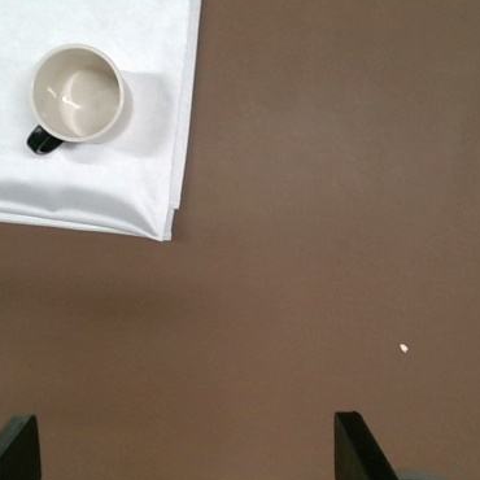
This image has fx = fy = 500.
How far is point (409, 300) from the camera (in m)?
0.61
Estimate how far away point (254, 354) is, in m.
0.61
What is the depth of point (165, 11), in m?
0.56
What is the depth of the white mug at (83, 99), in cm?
54.2
